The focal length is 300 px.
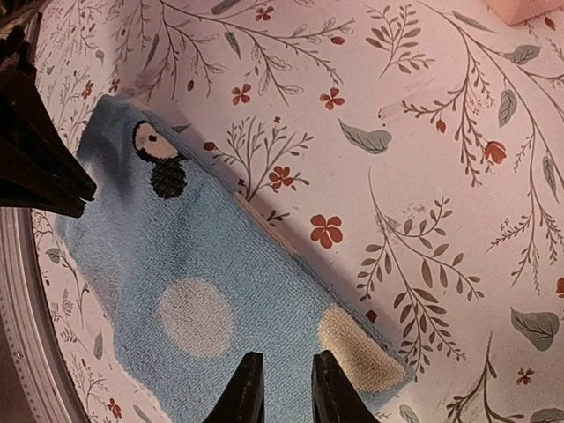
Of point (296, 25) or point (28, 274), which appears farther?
point (28, 274)

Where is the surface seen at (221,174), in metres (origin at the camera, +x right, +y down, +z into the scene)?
(-0.035, -0.019, 0.166)

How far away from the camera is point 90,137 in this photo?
0.174 m

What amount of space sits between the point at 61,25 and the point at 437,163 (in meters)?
0.483

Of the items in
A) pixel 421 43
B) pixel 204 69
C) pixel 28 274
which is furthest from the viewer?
pixel 28 274

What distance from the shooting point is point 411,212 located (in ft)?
0.430

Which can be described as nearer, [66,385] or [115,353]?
[115,353]

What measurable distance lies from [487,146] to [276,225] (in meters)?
0.114

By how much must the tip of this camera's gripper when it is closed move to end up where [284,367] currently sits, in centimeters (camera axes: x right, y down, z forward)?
(-0.1, 2.3, 3.7)

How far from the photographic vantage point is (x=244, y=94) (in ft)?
0.547

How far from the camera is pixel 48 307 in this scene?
0.238m

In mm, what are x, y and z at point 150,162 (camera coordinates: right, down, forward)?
(-74, -26, 154)

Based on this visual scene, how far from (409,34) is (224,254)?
155mm

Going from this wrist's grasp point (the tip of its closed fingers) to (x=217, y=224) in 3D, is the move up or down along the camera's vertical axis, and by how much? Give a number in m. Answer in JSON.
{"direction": "up", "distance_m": 0.045}

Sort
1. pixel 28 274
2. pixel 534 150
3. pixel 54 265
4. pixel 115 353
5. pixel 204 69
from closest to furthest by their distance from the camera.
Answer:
pixel 534 150 → pixel 115 353 → pixel 204 69 → pixel 54 265 → pixel 28 274

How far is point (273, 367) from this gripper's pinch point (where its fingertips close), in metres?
0.046

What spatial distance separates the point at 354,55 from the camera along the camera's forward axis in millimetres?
147

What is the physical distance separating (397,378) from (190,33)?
0.245m

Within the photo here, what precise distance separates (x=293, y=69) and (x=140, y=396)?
9.62 inches

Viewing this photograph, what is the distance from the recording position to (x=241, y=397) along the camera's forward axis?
65 millimetres

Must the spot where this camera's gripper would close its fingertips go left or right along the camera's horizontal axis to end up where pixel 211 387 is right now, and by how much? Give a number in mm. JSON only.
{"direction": "left", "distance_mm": 41}

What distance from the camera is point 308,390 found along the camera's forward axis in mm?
125

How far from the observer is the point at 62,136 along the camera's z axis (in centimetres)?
23.6

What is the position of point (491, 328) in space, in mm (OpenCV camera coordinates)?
(99, 56, 112)

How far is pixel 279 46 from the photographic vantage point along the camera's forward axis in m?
0.163

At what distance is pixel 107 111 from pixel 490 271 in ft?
0.784

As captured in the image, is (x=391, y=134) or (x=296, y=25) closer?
(x=391, y=134)
